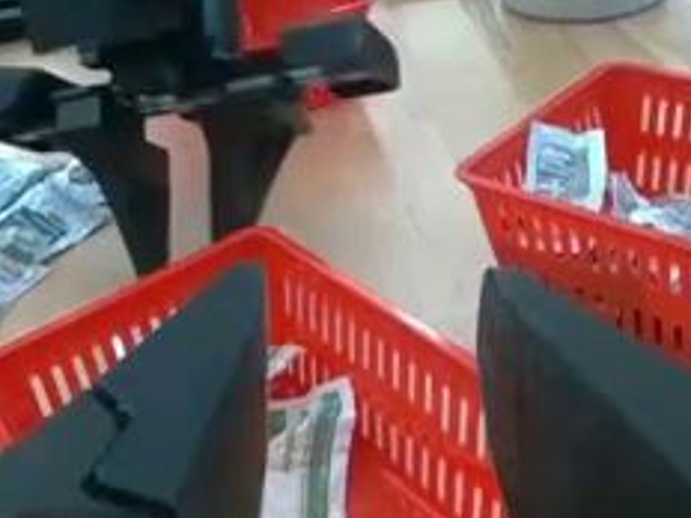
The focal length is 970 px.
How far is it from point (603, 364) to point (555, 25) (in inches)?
21.11

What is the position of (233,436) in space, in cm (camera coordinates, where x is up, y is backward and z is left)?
(-1.4, -7.8, 0.9)

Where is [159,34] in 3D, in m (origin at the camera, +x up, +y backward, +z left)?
(0.081, -0.342, 0.067)

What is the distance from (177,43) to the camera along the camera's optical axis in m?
0.351

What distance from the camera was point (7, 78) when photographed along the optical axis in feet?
1.285

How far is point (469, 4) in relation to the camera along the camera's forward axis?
2.096 feet

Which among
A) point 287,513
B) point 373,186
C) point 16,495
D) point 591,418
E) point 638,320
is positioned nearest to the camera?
point 16,495

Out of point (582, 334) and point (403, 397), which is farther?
point (403, 397)

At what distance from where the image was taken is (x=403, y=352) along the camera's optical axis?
0.283 metres

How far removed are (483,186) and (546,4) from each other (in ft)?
0.937

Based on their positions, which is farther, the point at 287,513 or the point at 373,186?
the point at 373,186

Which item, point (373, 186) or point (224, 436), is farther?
point (373, 186)

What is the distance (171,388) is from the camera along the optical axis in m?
0.075

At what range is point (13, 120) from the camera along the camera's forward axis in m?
0.387

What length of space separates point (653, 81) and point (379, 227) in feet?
0.416

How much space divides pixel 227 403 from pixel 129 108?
0.338m

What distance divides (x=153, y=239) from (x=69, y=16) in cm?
10.5

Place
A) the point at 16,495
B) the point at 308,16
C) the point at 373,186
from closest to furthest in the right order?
the point at 16,495, the point at 373,186, the point at 308,16

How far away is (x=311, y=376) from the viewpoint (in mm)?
327

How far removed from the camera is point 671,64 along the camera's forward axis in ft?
1.711

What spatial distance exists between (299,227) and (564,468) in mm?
350

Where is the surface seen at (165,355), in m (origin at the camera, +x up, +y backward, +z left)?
(-0.008, -0.081, 0.015)

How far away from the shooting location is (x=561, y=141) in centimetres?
36.0
